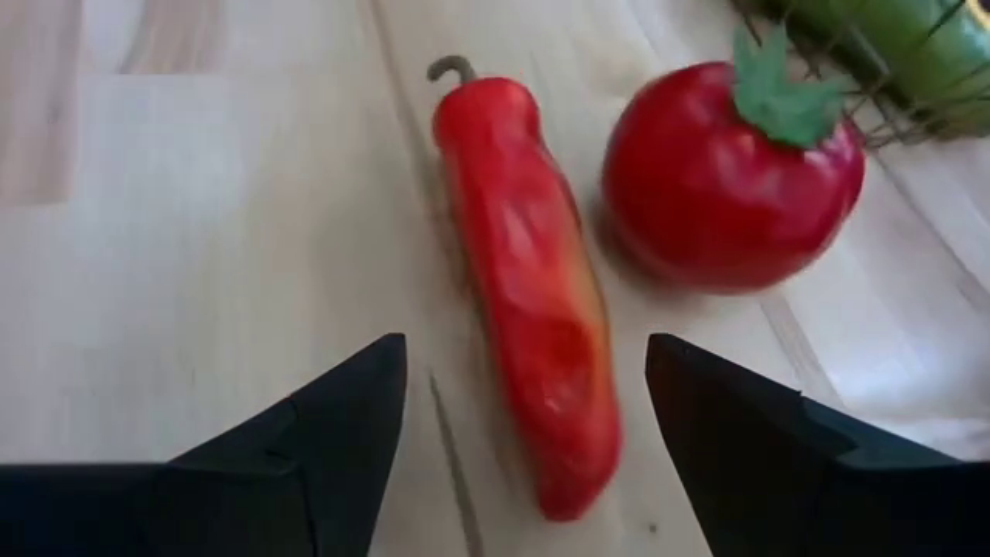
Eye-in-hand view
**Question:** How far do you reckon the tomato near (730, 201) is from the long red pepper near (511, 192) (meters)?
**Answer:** 0.055 m

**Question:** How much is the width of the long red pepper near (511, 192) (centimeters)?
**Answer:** 2.9 cm

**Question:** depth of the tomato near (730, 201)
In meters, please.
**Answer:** 0.124 m

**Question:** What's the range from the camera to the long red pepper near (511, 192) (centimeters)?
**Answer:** 13.2 cm

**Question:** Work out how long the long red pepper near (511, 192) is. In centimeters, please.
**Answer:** 11.5 cm

